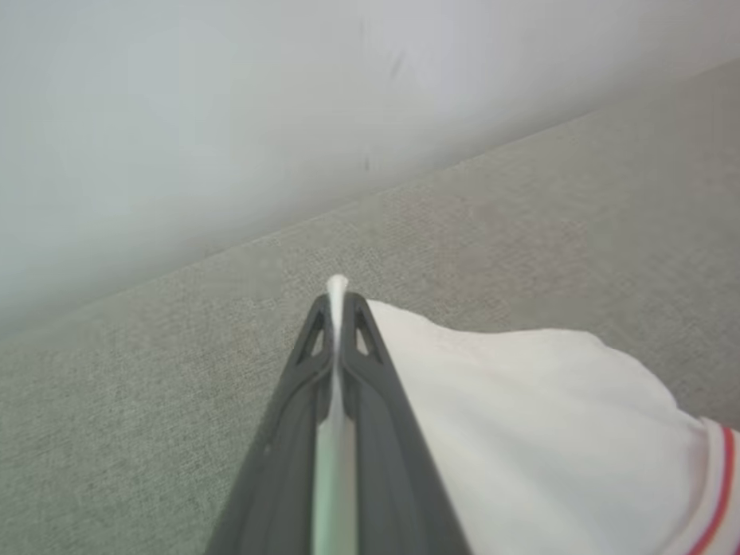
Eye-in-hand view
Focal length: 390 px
- pixel (316, 120) or pixel (580, 204) nearer to camera
Tell me briefly.
- It looks like pixel (580, 204) is nearer.
- Quick check: how far is pixel (184, 431) from pixel (195, 304)? Tell me briefly.
- The distance is about 65 mm.
- closer to camera: pixel (158, 449) or pixel (195, 304)? Tell me briefly.
- pixel (158, 449)
- Does pixel (184, 431) or pixel (640, 64) sit farther from the camera? Tell me briefly.
- I think pixel (640, 64).
- Give me the direct distance from pixel (158, 449) to pixel (580, 204). Tell me briefly.
- Around 255 mm, point to point.
- I'd like the distance from the camera to pixel (298, 42). Tell me briefly.
- Looks like 281 mm.
- Give an estimate of the distance between pixel (316, 120) and pixel (298, 42). Tell me briefly.
- Around 64 mm, point to point.
